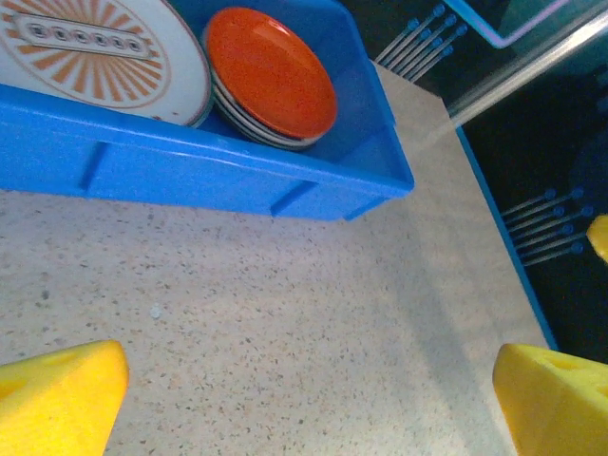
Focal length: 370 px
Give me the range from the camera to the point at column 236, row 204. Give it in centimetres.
Estimated at 30.5 centimetres.
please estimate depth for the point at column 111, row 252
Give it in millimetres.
It's about 245 millimetres away.
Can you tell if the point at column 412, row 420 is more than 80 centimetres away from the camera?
no
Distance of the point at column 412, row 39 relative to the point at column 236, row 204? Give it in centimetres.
~51.2 centimetres
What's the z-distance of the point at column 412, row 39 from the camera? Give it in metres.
It's roughly 0.635 metres from the lens.
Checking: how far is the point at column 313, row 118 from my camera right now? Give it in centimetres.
Around 37.7 centimetres.
